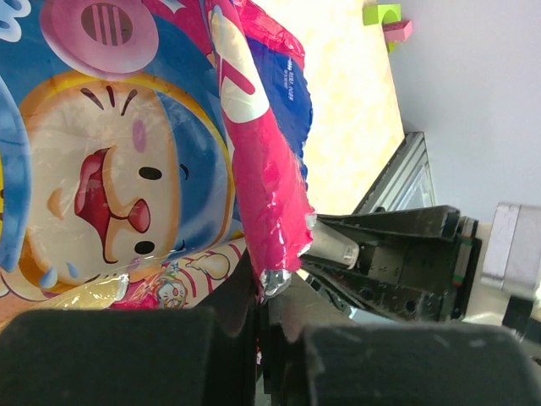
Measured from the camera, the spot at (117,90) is 13.1 centimetres away.
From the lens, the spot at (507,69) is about 60.3 centimetres away.
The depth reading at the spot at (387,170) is 71.1 centimetres.
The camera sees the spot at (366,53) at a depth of 57.6 centimetres.
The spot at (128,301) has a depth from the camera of 13.6 centimetres.
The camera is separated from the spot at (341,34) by 51.8 centimetres.
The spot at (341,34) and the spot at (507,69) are 30.5 centimetres apart.
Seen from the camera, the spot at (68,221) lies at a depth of 13.2 centimetres.
